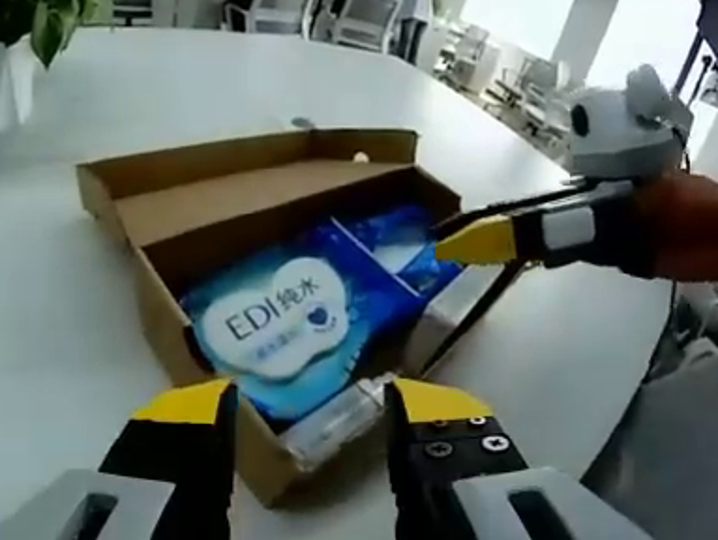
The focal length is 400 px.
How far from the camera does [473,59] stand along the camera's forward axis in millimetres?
4285

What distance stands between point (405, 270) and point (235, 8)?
2760 millimetres

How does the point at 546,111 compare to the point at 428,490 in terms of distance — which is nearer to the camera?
the point at 428,490

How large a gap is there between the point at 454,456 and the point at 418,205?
338mm

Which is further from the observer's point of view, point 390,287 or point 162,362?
point 390,287

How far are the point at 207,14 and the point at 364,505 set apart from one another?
311.1cm

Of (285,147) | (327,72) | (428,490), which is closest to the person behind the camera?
(428,490)

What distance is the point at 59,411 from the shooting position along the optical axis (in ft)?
0.625

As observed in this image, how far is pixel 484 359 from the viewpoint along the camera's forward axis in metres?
0.362

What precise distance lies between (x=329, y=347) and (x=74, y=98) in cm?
53.1

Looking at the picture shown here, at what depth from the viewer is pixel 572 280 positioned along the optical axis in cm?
52.4

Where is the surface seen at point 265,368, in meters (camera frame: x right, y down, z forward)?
(-0.059, 0.065, 0.249)

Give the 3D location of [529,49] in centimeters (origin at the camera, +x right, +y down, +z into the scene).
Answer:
(237.3, -279.7, 434.2)

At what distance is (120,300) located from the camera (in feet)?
0.882

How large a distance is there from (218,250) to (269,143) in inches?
8.66

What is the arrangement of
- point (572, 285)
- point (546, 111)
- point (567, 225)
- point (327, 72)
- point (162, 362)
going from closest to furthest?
1. point (567, 225)
2. point (162, 362)
3. point (572, 285)
4. point (327, 72)
5. point (546, 111)

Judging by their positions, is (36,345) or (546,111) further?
(546,111)

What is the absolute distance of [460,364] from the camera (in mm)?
348

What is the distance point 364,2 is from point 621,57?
330.6 centimetres

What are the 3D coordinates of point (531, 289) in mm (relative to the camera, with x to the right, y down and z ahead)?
(219, 30, 472)

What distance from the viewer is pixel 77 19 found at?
0.335 metres

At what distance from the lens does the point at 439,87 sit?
1.104m

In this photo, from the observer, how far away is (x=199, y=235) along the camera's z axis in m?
0.234
